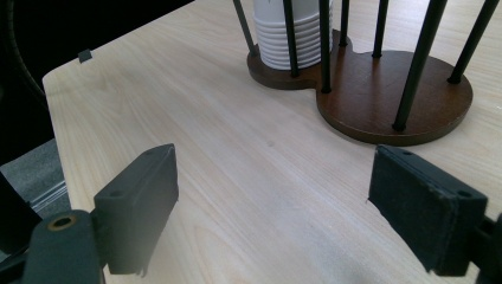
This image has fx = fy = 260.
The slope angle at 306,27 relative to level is 90 degrees.
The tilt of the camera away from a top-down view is 45 degrees.
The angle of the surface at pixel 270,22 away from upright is 12 degrees.
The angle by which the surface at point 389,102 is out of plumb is 89 degrees.
